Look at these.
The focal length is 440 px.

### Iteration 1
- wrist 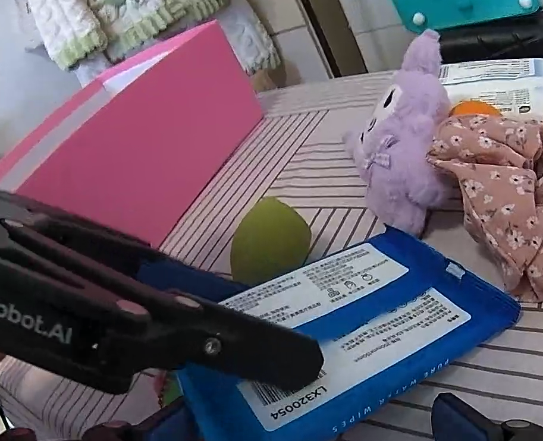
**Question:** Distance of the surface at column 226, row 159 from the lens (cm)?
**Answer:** 39.1 cm

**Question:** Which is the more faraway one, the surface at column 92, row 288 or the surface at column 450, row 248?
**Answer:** the surface at column 450, row 248

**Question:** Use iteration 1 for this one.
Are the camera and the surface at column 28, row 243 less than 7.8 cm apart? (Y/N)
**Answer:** N

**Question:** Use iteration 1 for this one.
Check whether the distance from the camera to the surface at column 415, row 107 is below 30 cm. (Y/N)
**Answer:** Y


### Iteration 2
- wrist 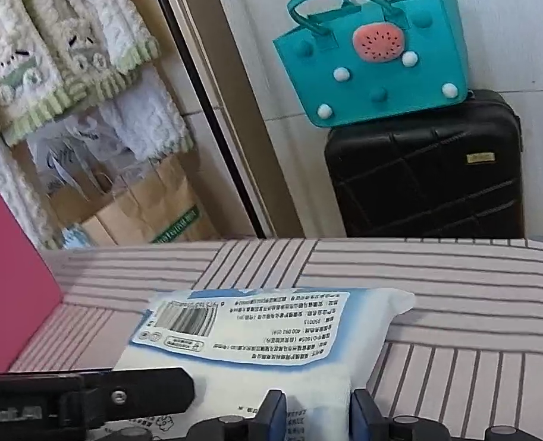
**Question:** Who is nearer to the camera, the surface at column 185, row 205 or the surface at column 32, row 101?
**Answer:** the surface at column 32, row 101

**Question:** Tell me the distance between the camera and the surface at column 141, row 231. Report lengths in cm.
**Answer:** 112.0 cm

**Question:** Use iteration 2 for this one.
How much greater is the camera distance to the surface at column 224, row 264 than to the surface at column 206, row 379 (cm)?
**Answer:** 12.8 cm

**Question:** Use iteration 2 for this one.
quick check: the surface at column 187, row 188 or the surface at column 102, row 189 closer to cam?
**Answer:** the surface at column 187, row 188

